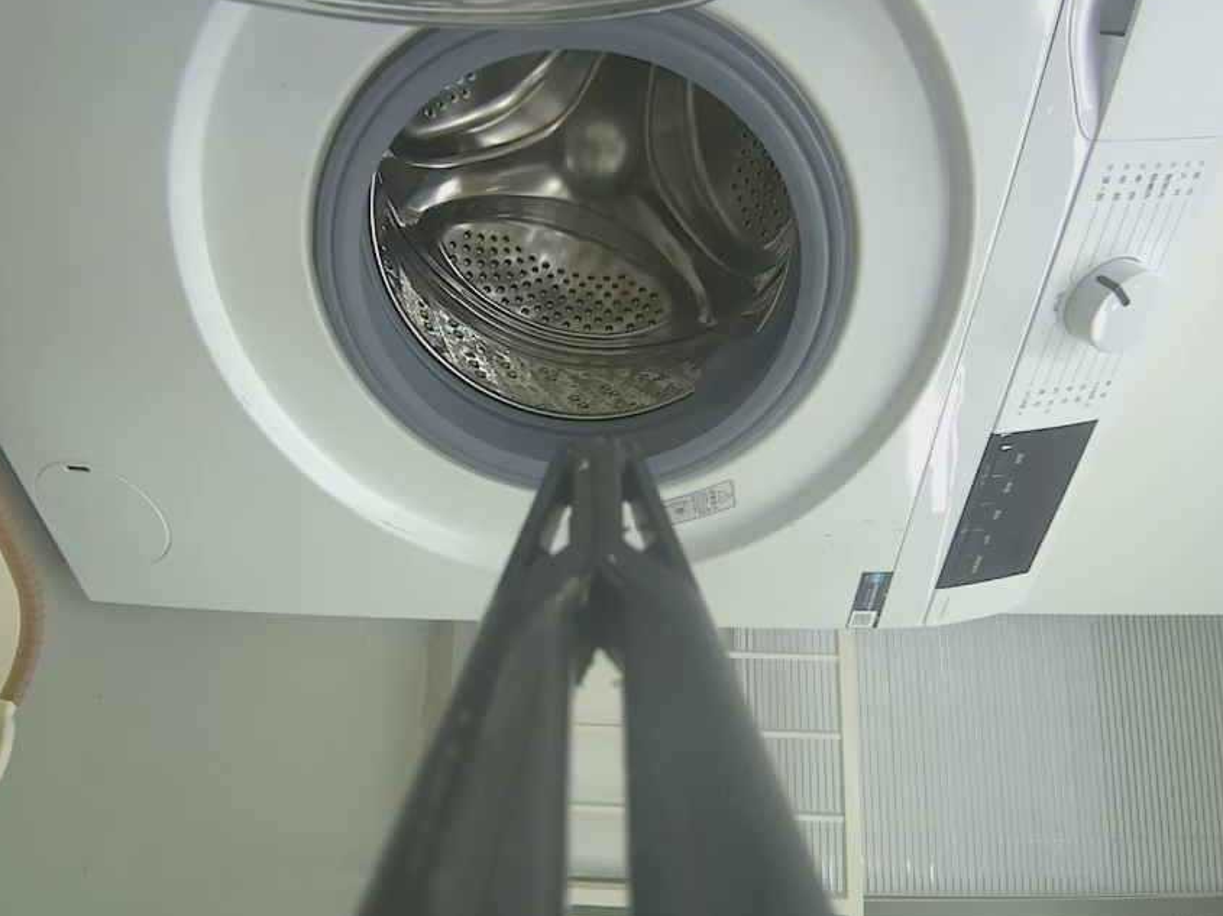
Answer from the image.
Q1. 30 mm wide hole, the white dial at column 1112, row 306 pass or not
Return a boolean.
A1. false

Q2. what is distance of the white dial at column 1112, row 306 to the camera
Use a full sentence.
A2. The z-distance from the camera to the white dial at column 1112, row 306 is 42.9 cm.

